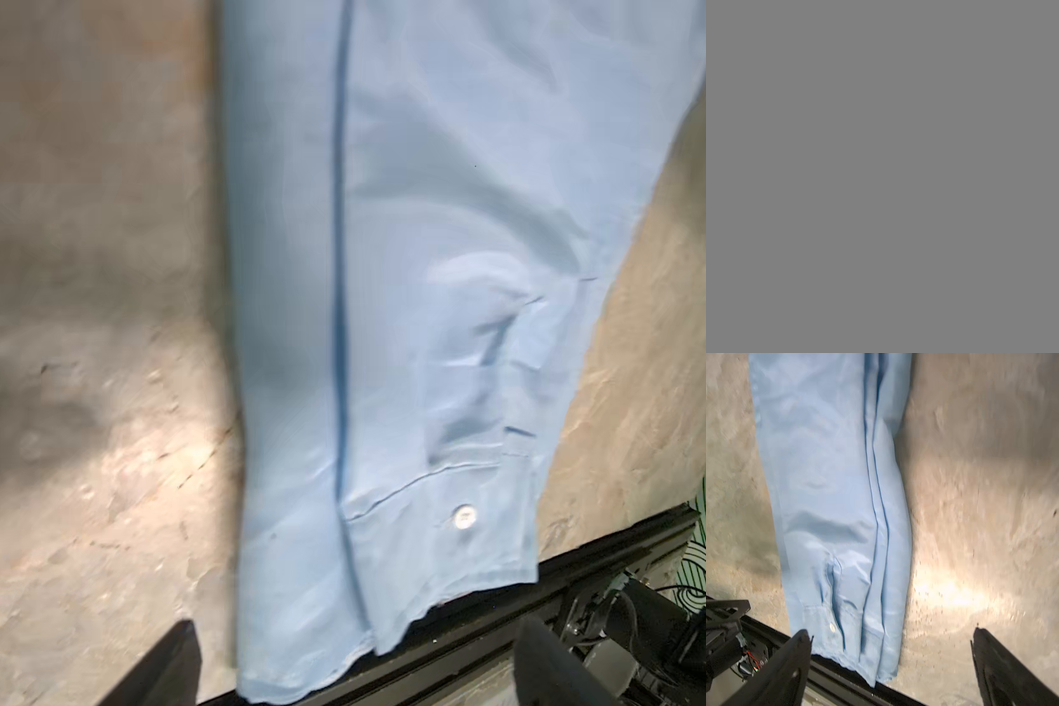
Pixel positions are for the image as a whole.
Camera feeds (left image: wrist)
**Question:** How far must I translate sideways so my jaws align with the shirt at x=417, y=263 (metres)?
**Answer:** Maybe 0.021 m to the right.

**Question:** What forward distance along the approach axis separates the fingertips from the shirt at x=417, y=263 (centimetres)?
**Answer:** 8.0 cm in the pointing direction.

